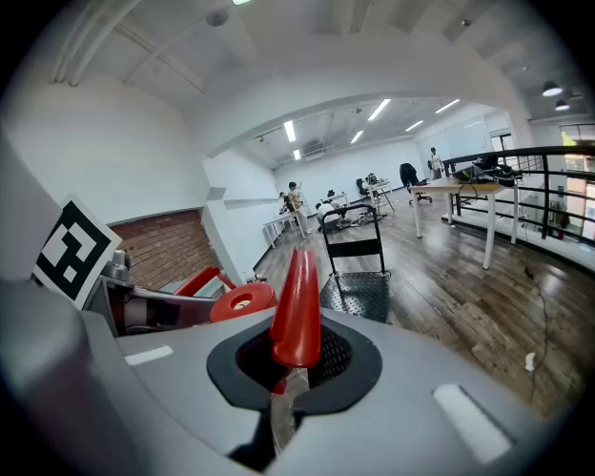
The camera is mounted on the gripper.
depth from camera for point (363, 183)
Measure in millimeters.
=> 6069 mm
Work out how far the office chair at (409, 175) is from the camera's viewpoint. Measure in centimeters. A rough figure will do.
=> 288 cm
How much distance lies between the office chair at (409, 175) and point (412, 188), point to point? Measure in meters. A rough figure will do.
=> 2.09 m
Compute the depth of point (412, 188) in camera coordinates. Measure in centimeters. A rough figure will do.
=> 154 cm
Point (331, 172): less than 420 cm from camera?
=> No
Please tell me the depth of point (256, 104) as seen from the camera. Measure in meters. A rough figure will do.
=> 1.42 m
